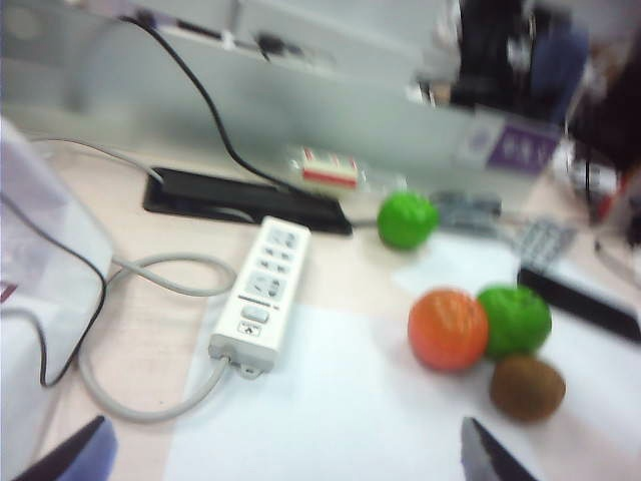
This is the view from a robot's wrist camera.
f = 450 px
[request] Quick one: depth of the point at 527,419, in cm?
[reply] About 40.1 centimeters.
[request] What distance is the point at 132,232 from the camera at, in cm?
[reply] About 48.2 centimeters.
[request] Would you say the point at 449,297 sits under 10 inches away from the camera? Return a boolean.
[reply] False
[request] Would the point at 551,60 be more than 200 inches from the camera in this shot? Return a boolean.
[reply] False
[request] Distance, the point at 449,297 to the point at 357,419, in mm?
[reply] About 139 millimeters.
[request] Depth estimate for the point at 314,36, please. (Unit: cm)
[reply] About 73.0 centimeters.
